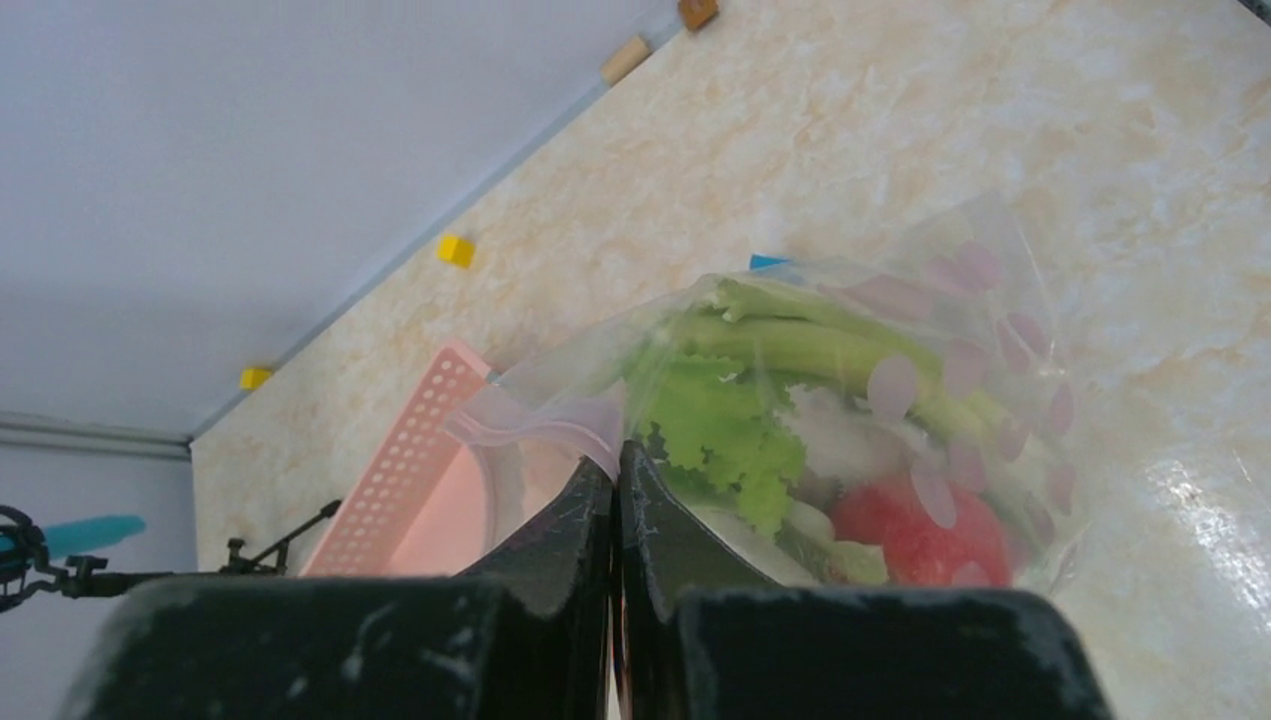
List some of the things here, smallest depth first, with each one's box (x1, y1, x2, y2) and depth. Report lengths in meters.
1. blue object: [0, 516, 145, 561], 0.613 m
2. wooden cylinder: [601, 36, 652, 87], 0.615 m
3. pink plastic basket: [300, 340, 495, 576], 0.621 m
4. yellow cube: [438, 236, 475, 268], 0.653 m

